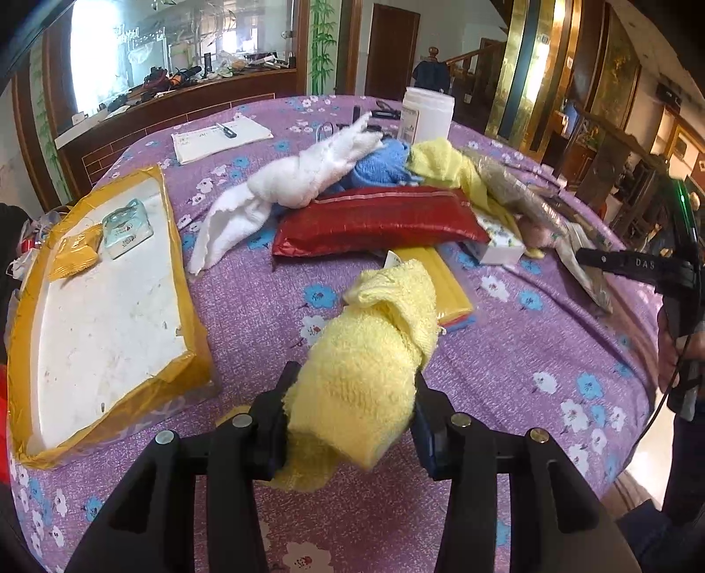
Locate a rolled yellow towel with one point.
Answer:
[374,335]

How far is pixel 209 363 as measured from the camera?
0.123 meters

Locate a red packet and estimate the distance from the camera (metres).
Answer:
(374, 220), 0.186 metres

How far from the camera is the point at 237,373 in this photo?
0.147 m

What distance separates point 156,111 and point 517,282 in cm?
130.8

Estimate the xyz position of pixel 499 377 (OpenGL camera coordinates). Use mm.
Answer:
(96, -52, -151)

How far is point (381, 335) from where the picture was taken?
0.095 m

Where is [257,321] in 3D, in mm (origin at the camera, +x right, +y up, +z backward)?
(-62, -16, -171)

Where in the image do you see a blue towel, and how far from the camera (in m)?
(379, 165), 0.217 m

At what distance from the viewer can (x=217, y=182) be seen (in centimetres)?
28.1

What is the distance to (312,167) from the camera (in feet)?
0.606

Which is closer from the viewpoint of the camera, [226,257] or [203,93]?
[226,257]

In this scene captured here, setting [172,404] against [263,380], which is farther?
[263,380]

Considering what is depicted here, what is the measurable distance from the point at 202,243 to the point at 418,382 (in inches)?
7.05

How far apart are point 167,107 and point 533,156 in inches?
101.54

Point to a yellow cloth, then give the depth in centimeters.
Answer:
(445, 165), 23.7 centimeters

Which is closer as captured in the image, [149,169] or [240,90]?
[149,169]

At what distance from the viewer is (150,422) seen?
0.111 metres

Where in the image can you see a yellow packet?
(72, 253)

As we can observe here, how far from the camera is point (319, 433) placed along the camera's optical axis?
7.2 centimetres

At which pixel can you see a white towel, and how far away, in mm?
(303, 181), 184 mm

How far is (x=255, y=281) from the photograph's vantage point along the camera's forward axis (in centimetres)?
19.3

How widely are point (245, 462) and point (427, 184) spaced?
0.873ft
